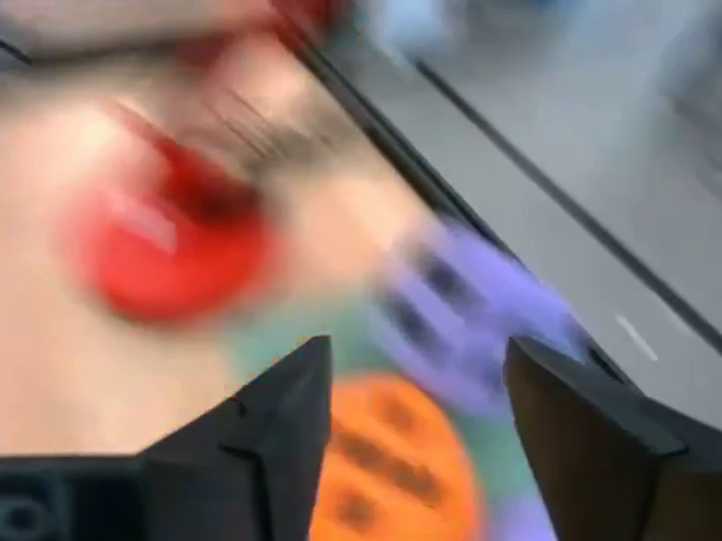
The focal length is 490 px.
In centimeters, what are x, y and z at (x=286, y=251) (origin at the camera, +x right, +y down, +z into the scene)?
(-5.9, -1.5, 39.1)

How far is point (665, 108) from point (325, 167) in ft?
7.751

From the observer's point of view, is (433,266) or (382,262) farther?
(382,262)

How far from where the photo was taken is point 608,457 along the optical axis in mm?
66

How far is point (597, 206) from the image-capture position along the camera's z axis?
172.7 centimetres

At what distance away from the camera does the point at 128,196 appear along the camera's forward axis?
1.213 feet

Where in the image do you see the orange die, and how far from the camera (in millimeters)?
(376, 457), 218 millimeters

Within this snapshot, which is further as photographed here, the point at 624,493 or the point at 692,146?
the point at 692,146

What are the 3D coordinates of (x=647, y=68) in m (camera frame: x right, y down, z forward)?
(1.459, -1.029, 2.420)

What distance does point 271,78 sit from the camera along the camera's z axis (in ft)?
1.758

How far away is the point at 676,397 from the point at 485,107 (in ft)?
4.324

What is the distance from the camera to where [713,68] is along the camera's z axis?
2.235 meters

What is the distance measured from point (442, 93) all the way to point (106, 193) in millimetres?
1919

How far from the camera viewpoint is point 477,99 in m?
2.064

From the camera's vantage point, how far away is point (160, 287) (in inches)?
12.90

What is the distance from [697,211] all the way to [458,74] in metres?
1.128

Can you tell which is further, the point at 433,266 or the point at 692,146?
the point at 692,146

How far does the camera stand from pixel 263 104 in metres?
0.505
